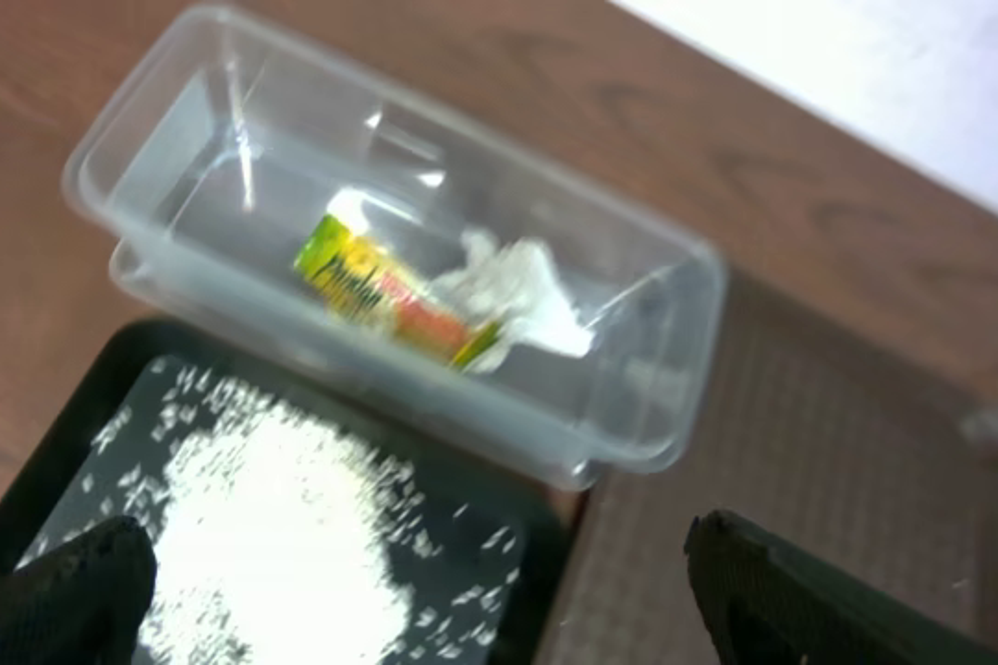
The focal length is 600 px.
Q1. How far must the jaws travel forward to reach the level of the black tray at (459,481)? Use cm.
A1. 21.7 centimeters

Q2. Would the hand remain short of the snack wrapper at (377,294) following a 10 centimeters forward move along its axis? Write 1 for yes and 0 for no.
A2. 1

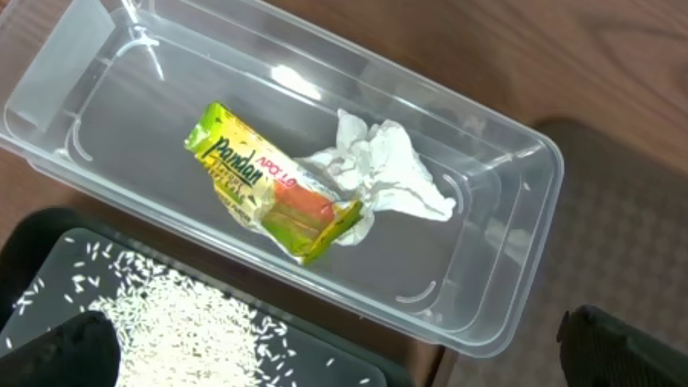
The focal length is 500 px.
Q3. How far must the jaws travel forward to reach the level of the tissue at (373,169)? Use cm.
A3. 23.1 centimeters

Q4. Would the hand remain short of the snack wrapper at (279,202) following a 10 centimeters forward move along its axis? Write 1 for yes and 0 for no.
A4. 1

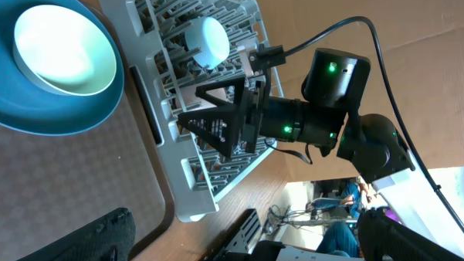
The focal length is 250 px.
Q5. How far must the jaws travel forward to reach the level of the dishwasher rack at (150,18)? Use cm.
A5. 38.5 centimeters

